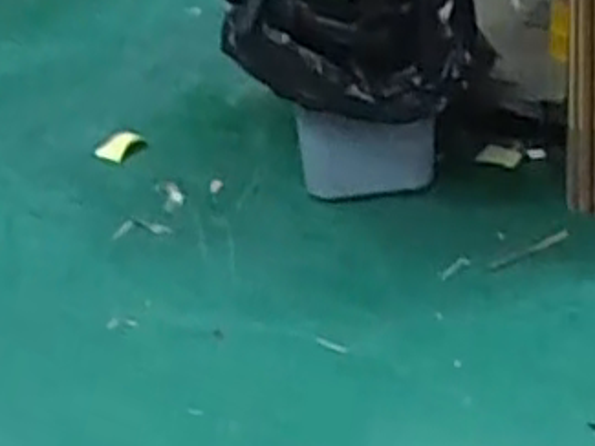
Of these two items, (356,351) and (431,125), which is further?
(431,125)

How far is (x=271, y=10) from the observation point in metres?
1.57

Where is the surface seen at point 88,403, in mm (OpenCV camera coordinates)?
(-263, 228, 1369)

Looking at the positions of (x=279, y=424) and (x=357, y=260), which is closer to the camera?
(x=279, y=424)

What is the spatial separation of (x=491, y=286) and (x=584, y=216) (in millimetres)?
182

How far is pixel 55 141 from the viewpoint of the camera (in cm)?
190.7

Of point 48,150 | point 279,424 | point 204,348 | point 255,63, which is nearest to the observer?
point 279,424

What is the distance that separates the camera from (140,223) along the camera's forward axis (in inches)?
67.32

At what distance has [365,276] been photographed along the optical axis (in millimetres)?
1532

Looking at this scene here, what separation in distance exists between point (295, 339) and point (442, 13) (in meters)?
0.52

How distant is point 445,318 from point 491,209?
0.26m

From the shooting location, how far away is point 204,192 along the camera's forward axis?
180.3cm

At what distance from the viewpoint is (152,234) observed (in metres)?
1.67

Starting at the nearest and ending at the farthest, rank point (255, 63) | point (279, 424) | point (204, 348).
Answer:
point (279, 424), point (204, 348), point (255, 63)

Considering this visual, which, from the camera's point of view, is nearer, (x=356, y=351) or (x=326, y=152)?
(x=356, y=351)

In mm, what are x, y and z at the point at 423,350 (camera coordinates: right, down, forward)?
(165, 166, 1389)

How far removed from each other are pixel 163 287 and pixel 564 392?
0.59m

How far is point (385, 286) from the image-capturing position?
4.917ft

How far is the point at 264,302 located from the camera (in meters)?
1.50

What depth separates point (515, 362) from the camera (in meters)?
1.31

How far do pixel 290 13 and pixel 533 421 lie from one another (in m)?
0.67

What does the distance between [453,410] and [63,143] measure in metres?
0.95

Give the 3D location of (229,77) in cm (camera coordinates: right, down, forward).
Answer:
(-13.7, -29.6, 216.0)
